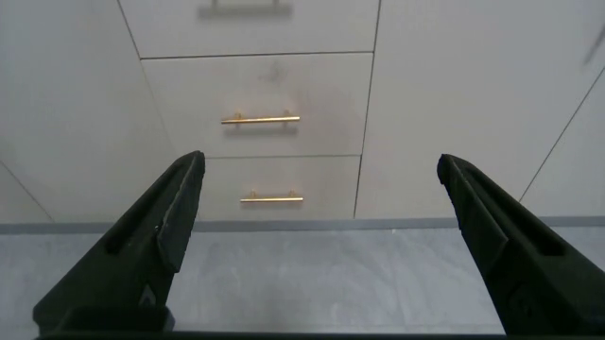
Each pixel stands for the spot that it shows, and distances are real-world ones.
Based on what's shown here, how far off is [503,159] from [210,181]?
0.688 meters

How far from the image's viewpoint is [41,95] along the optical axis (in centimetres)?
58.0

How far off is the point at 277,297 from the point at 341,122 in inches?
17.71

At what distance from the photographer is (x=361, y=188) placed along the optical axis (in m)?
0.771

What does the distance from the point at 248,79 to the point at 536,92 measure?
0.544 metres

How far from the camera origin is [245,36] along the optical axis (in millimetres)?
503

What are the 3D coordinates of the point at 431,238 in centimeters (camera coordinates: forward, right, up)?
(85.8, 36.5, -19.0)

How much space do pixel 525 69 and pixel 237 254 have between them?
76.0cm

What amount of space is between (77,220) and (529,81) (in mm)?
1135

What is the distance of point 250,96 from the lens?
0.585 metres

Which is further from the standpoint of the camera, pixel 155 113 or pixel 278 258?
pixel 278 258

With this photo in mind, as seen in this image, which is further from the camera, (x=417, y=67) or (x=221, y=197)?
(x=221, y=197)

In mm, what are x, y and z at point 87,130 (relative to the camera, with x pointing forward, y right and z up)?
(640, -442, 82)

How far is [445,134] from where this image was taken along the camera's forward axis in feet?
2.144

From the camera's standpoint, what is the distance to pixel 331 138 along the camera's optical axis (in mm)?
658

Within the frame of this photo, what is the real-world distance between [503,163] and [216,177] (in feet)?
2.218

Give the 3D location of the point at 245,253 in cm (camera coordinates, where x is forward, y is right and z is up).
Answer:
(84.0, -14.9, -22.6)

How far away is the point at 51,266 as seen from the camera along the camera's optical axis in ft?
2.721

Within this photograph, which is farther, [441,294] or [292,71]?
[441,294]

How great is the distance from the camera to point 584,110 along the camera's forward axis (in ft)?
2.007

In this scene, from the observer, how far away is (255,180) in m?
0.750
